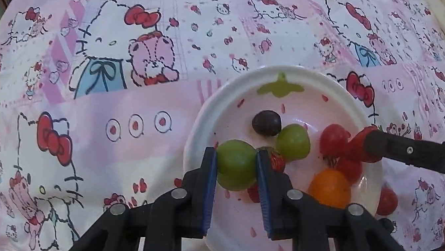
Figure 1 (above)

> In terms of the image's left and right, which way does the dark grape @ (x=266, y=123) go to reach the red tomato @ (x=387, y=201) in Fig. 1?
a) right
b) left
a
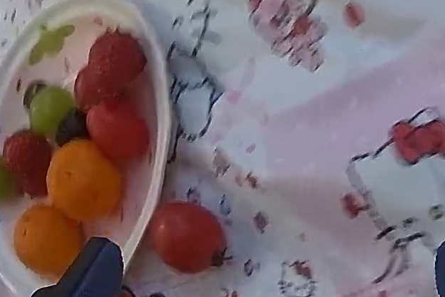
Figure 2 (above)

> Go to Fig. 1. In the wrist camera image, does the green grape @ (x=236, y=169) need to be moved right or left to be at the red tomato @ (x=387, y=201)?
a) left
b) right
b
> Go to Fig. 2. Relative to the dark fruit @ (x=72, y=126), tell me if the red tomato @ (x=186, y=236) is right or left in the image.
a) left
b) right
b
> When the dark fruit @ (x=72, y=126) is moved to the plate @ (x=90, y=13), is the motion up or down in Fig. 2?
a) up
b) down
a
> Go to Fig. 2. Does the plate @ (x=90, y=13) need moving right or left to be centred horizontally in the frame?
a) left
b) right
b
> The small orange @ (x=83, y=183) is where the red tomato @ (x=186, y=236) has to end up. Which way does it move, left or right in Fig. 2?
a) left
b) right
a
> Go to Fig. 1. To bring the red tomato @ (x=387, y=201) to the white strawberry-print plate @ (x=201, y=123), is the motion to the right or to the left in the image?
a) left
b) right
a
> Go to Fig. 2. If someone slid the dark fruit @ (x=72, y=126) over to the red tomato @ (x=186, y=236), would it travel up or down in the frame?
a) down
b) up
a
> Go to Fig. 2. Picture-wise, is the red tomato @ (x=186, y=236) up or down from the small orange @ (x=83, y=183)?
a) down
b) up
a
